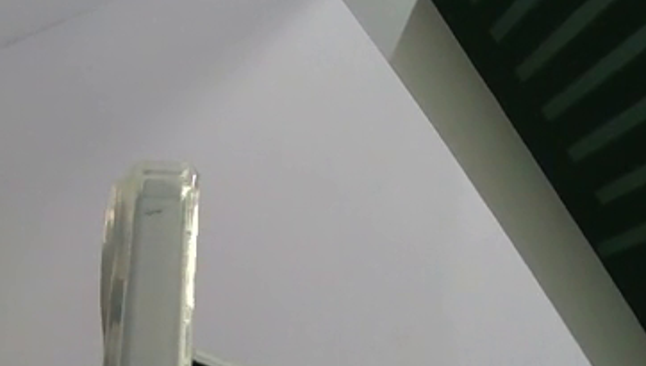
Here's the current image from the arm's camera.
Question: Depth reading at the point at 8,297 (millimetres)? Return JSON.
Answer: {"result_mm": 795}

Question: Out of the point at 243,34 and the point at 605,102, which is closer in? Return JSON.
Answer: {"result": "point at 243,34"}

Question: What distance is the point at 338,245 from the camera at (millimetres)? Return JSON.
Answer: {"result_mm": 902}

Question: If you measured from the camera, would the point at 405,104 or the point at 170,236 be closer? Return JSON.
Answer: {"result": "point at 170,236"}

